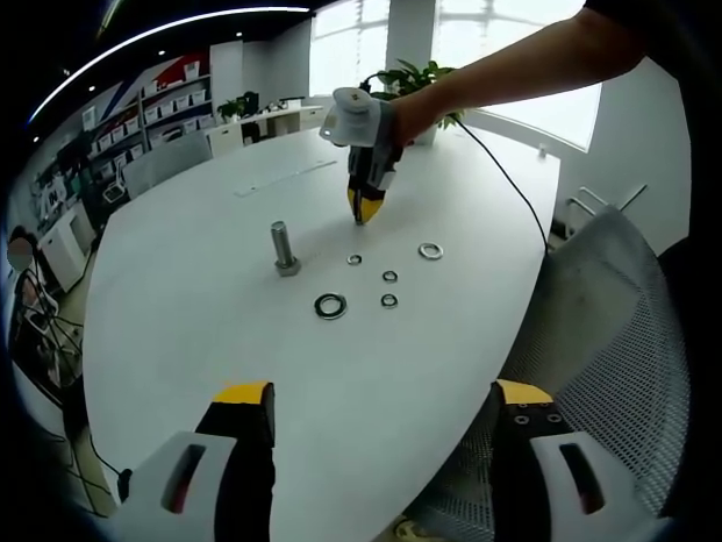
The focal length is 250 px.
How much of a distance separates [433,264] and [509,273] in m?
0.11

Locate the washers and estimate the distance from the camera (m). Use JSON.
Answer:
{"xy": [329, 304], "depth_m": 0.262}

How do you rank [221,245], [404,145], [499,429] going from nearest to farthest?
[499,429] < [404,145] < [221,245]

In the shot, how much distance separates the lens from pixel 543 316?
0.796ft

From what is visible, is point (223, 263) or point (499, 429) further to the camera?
point (223, 263)

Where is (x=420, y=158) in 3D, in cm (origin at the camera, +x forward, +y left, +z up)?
(69.4, -18.0, 35.1)

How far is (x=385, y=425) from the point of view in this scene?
166 millimetres

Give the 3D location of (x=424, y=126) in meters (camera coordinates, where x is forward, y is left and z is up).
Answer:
(0.268, -0.079, 0.186)

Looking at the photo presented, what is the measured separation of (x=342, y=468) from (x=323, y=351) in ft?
0.35

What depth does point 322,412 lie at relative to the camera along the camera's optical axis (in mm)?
175

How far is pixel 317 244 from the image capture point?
1.131ft

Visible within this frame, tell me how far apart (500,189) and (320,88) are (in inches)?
145.43

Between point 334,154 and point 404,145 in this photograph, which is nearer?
point 404,145

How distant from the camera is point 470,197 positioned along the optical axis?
484mm

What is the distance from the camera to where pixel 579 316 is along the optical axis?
0.21m

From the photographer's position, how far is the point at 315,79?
2.93 metres

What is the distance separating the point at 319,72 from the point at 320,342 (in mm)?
4086

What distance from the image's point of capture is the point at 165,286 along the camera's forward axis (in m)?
0.28
